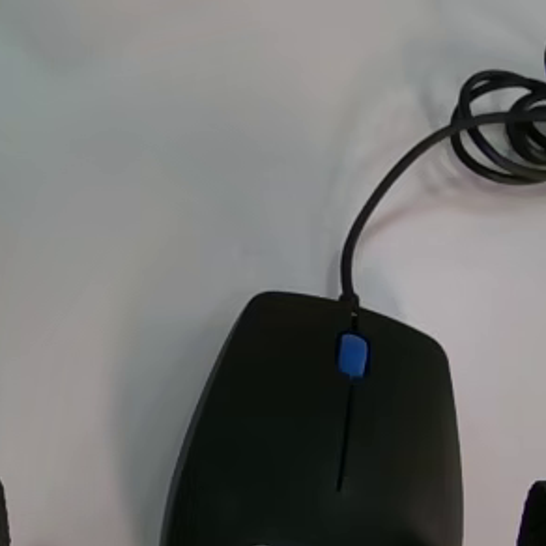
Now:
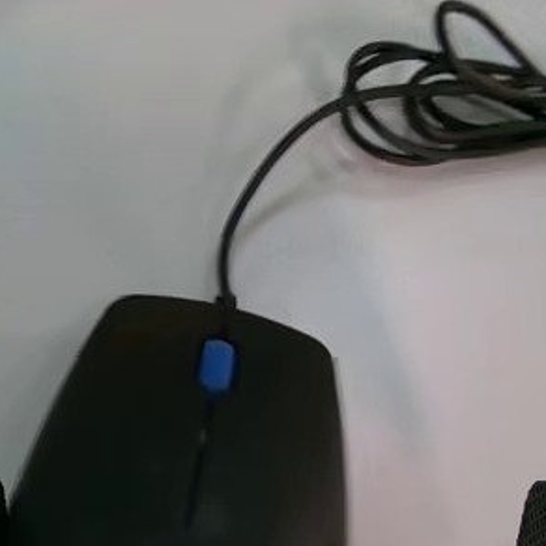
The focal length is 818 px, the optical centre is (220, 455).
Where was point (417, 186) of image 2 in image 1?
[519, 203]
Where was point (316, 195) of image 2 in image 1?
[427, 208]
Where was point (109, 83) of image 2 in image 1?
[241, 99]
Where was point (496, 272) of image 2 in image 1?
out of view
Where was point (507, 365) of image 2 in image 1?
out of view
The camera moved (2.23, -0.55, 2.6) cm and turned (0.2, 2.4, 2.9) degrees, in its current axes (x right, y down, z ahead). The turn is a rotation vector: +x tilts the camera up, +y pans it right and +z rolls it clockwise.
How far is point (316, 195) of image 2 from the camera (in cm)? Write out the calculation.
Same point in image 1: (427, 208)
Lens distortion: small
Corrected for the turn = (427, 208) rotated by (-0.2, -2.4, -2.9) degrees = (378, 204)
Shift in x = 378 - 316 = 62 px
Pixels from centre = 378 - 220 = 158 px
Depth = (focal length × move right - pixels from centre × move ahead) / shift = (818 × 2.23 - 158 × 2.6) / 62 = (1824.14 - 410.8) / 62 = 1413.34 / 62 = 22.8 cm
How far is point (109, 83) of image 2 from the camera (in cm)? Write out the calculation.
Same point in image 1: (241, 99)
Lens distortion: small
Corrected for the turn = (241, 99) rotated by (-0.2, -2.4, -2.9) degrees = (189, 103)
Shift in x = 189 - 109 = 80 px
Pixels from centre = 189 - 220 = -31 px
Depth = (focal length × move right - pixels from centre × move ahead) / shift = (818 × 2.23 - (-31) × 2.6) / 80 = (1824.14 - (-80.6)) / 80 = 1904.74 / 80 = 23.8 cm
